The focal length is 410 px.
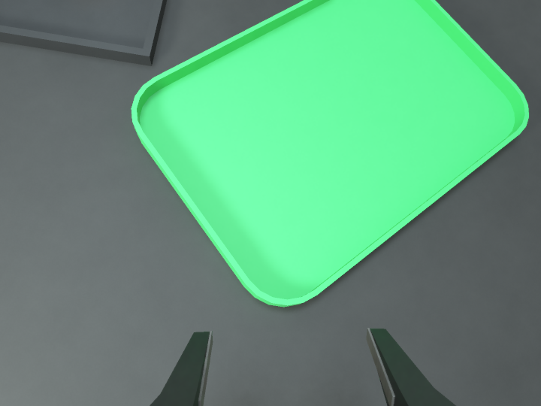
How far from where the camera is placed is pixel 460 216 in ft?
1.09

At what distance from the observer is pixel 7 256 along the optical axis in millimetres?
278

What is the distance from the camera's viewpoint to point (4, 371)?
25.6 centimetres

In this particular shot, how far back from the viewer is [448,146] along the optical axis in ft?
1.14

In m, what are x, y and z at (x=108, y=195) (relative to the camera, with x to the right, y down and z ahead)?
(-0.120, -0.006, 0.300)

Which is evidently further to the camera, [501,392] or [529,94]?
[529,94]

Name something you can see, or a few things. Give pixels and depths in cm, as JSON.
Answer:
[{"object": "tray", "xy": [324, 134], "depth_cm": 33.6}]

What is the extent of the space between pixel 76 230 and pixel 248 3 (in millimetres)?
249

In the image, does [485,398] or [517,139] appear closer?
[485,398]

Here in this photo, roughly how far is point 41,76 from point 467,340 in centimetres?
38.6

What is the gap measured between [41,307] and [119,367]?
0.07 metres

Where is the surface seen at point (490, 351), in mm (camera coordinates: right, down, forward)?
(163, 110, 300)

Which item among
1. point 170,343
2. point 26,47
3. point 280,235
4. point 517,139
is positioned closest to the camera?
point 170,343

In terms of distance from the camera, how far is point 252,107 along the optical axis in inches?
13.19

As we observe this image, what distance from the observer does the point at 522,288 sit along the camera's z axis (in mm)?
319

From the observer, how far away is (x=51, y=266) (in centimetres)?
27.9

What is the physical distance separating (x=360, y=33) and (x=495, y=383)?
12.15 inches

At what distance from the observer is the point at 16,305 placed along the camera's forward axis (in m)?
0.27
